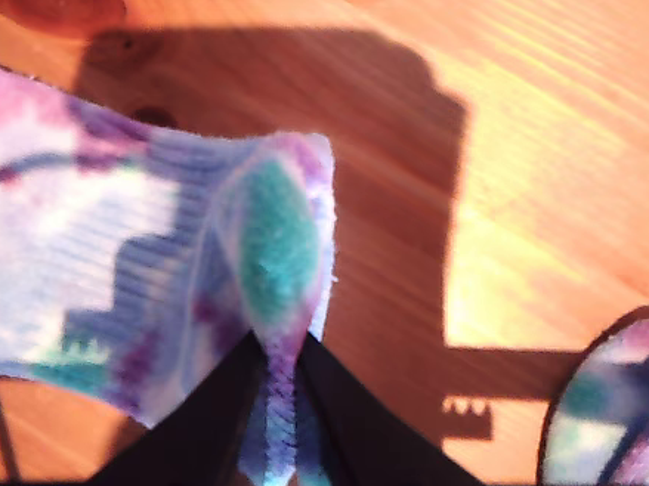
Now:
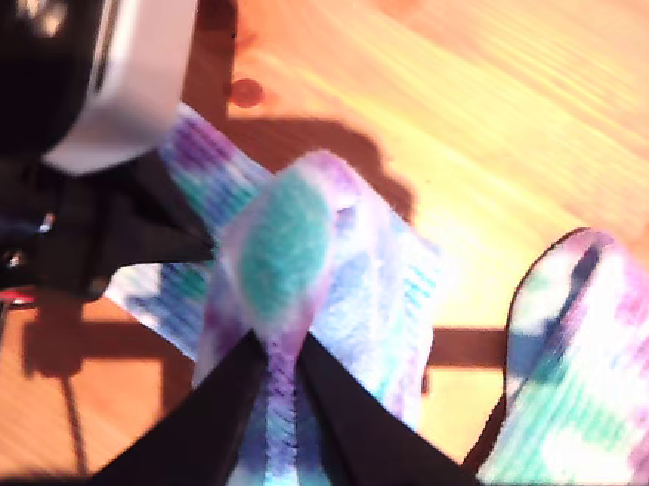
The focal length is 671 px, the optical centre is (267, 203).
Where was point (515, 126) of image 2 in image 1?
[542, 160]
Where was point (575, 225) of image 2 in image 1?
[636, 303]
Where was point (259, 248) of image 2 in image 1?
moved
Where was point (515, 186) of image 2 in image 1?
[545, 250]
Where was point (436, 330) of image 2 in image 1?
hidden
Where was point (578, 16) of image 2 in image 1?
out of view
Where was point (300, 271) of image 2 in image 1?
moved
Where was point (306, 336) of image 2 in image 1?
moved
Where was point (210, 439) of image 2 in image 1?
on the gripper
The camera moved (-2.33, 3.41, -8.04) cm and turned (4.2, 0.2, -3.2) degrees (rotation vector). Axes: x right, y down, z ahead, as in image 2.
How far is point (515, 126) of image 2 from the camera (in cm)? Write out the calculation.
Match in image 1: (542, 160)
Lens distortion: small
With the camera's turn undone = (542, 160) rotated by (-4.2, -0.2, 3.2) degrees = (540, 225)
Parallax in y = 225 - 126 = 99 px
Pixels from centre = 225 - 203 = 22 px
Depth = (focal length * move down - pixels from centre * move ahead) / parallax = (671 * 3.41 - 22 * (-8.04)) / 99 = (2288.11 - (-176.88)) / 99 = 2464.99 / 99 = 24.9 cm
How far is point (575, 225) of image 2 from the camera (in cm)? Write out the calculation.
Match in image 1: (636, 303)
Lens distortion: small
With the camera's turn undone = (636, 303) rotated by (-4.2, -0.2, 3.2) degrees = (631, 374)
Parallax in y = 374 - 225 = 149 px
Pixels from centre = 374 - 203 = 171 px
Depth = (focal length * move down - pixels from centre * move ahead) / parallax = (671 * 3.41 - 171 * (-8.04)) / 149 = (2288.11 - (-1374.84)) / 149 = 3662.95 / 149 = 24.6 cm
